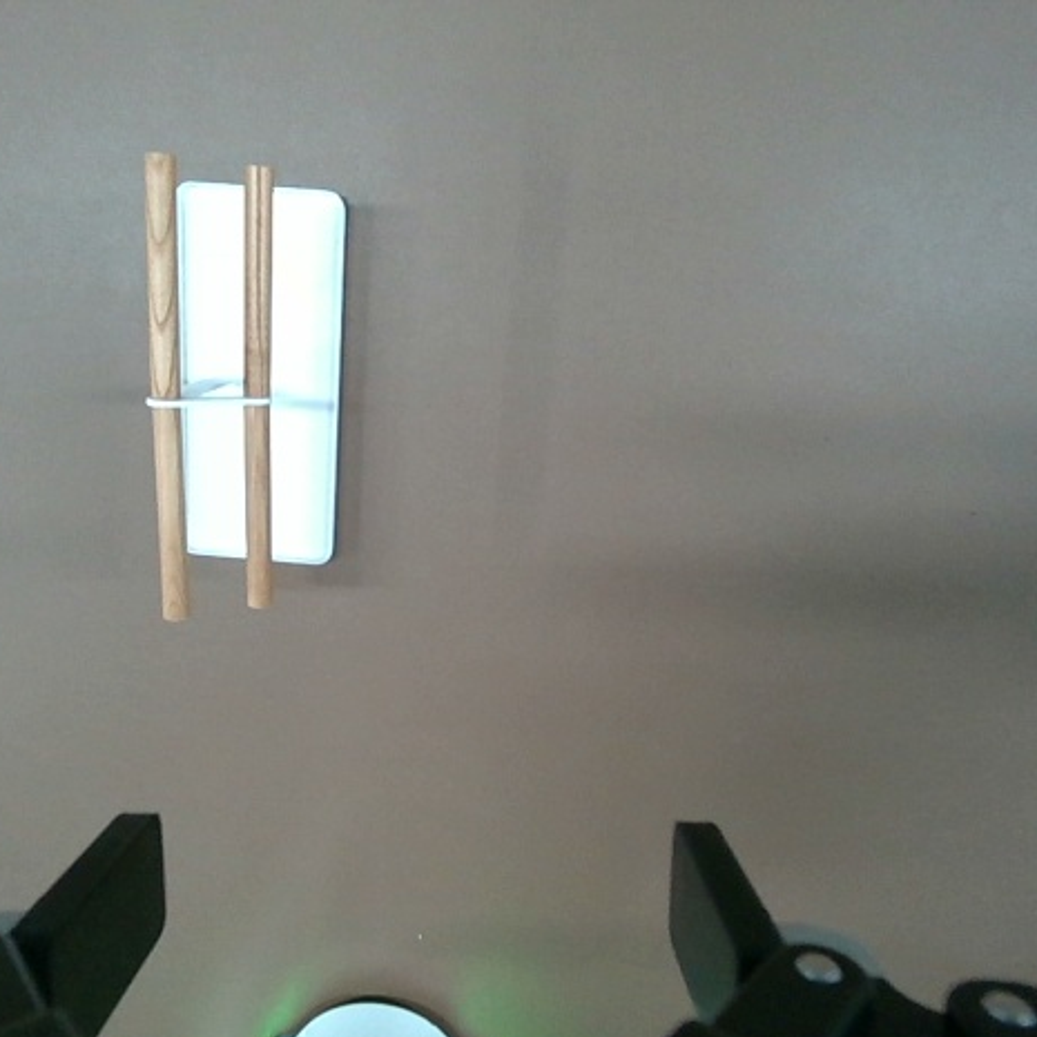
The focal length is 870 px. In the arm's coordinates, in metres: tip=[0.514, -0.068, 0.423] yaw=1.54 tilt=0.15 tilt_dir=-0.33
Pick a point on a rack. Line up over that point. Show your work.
Rack: pixel (306, 382)
Spot straight below the gripper: (484, 492)
Gap right in the image ≈ -0.113 m
Gap up in the image ≈ 0.075 m
Image right, in the arm's axes = (cos(yaw), sin(yaw)) = (cos(1.54), sin(1.54)) = (0.031, 1.000)
Image up, in the arm's axes = (-sin(yaw), cos(yaw)) = (-1.000, 0.031)
Move = gap right × image right + gap up × image up = -0.113 × (0.031, 1.000) + 0.075 × (-1.000, 0.031) = (-0.079, -0.111) m
Target = tip + move = (0.514, -0.068) + (-0.079, -0.111) = (0.435, -0.179) m
Length of the move = √((-0.079)² + (-0.111)²) = 0.136 m
Lined up before moving (within 0.02 m)? 0.136 ≥ 0.02, so no
